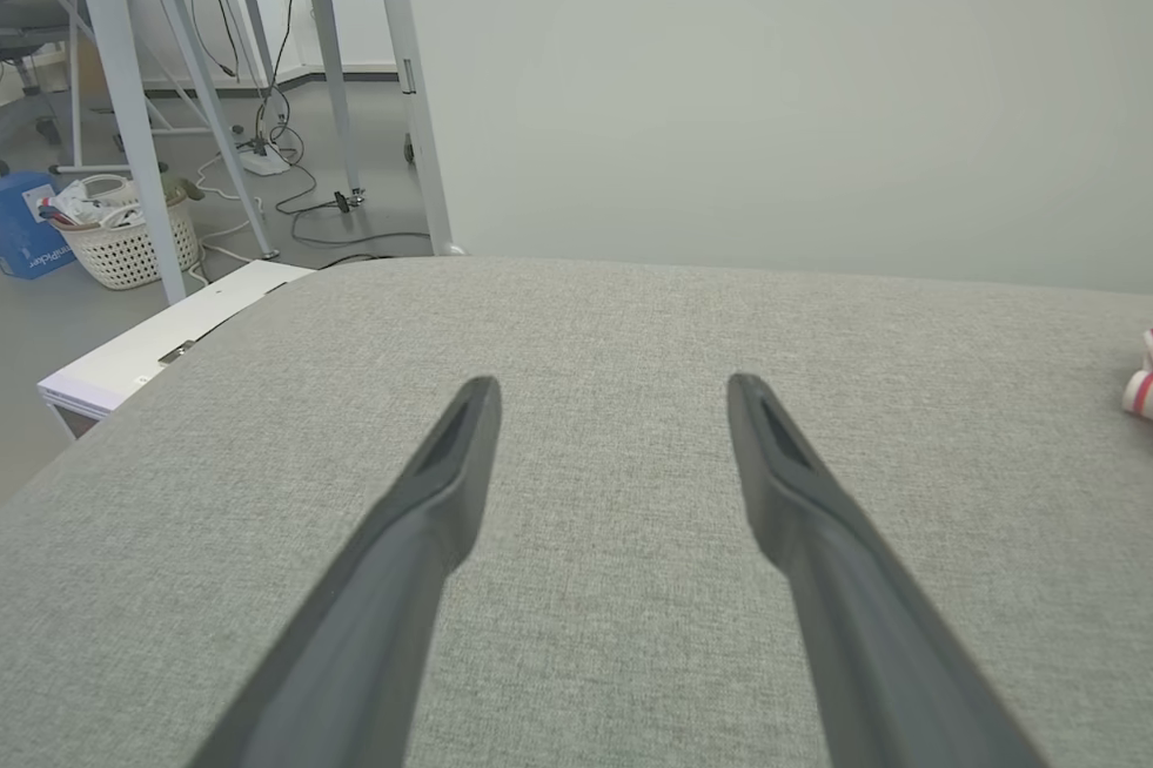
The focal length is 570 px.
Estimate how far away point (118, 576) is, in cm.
21.1
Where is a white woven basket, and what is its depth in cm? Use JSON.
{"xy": [127, 238], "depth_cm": 108.7}
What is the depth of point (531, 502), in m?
0.226
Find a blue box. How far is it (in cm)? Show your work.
Position in the image: (15, 228)
Endpoints: (2, 176), (36, 278)
Size in pixels = √((36 - 2)² + (278 - 176)²) = 108 px
Physical size ≈ 21.2 cm
Depth = focal length · physical size / size in pixels = 570 · 21.2 / 108 = 111.9 cm
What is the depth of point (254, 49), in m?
2.279
